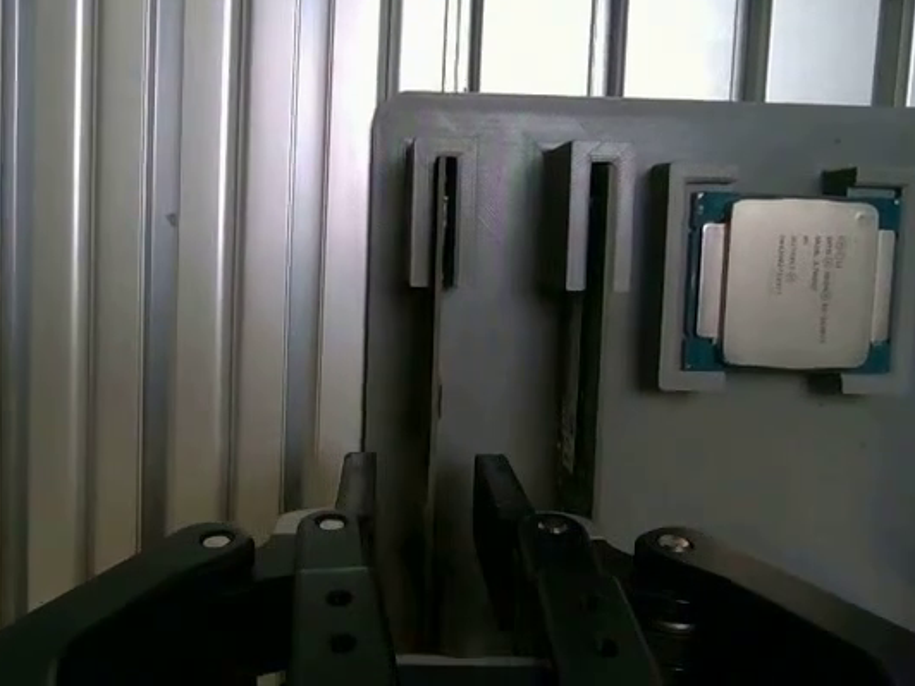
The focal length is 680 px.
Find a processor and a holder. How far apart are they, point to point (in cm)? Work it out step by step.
Processor: pixel (795, 282), depth ≈ 16.7 cm
Holder: pixel (786, 499), depth ≈ 18.4 cm
Gap in the image plane ≈ 6.0 cm
Depth gap = 18.4 - 16.7 = 1.7 cm
Total distance = √(gap in the image plane² + depth gap²) = √(6.0² + 1.7²) = 6.2 cm
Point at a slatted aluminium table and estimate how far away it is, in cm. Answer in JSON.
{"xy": [83, 293], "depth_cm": 18.8}
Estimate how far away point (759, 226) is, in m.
0.166
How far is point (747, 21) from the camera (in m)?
0.187
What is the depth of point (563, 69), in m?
0.184
